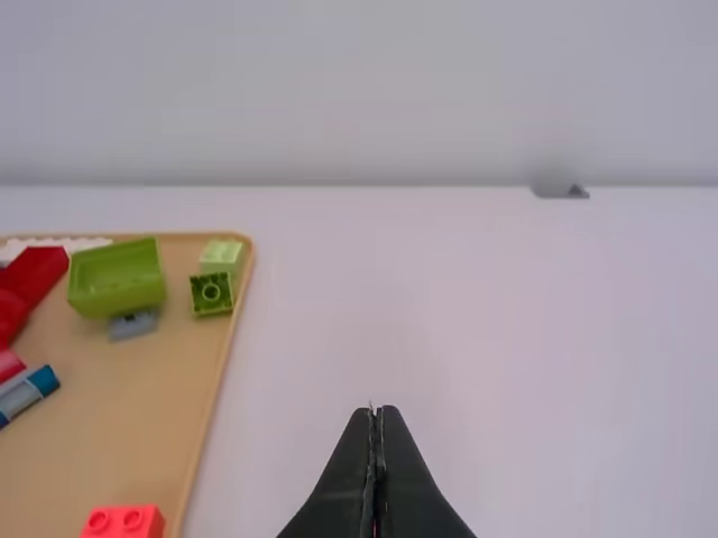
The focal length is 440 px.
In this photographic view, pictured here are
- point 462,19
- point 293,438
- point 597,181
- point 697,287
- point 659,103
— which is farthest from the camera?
point 597,181

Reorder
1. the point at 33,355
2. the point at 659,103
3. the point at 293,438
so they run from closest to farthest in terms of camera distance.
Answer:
the point at 293,438, the point at 33,355, the point at 659,103

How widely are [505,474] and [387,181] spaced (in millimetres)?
402

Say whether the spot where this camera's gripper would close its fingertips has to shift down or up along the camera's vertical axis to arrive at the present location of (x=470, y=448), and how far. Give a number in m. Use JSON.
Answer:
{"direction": "down", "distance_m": 0.074}

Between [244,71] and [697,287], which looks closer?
[697,287]

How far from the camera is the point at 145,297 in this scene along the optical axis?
1.074 feet

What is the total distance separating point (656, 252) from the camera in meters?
0.436

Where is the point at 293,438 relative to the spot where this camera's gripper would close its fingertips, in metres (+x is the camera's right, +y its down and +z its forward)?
(-0.048, 0.069, 0.178)

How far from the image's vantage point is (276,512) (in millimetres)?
239

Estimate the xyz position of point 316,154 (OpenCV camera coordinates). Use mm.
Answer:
(-65, -150, 551)

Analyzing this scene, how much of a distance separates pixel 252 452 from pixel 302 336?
98 mm

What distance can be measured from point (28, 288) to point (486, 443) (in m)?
0.368

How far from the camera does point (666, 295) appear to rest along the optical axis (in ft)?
1.265

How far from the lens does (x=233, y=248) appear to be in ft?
1.306

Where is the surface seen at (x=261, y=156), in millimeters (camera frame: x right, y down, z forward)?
(-134, -147, 550)

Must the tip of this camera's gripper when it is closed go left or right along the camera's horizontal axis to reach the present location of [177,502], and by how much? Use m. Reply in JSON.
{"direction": "left", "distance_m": 0.106}

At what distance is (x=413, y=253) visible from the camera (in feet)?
1.410

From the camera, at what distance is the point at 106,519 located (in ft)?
0.698

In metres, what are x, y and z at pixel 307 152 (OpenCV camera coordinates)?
(-0.076, -0.151, 0.550)

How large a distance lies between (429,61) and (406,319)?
0.307 m

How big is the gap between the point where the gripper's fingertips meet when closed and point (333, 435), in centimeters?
19.5

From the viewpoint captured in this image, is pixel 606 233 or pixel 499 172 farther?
pixel 499 172

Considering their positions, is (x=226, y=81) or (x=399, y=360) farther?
(x=226, y=81)

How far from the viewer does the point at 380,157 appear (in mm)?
555

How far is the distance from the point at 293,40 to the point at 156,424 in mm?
402

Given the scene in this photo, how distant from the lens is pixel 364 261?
1.372ft

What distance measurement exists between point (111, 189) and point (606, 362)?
1.830 feet
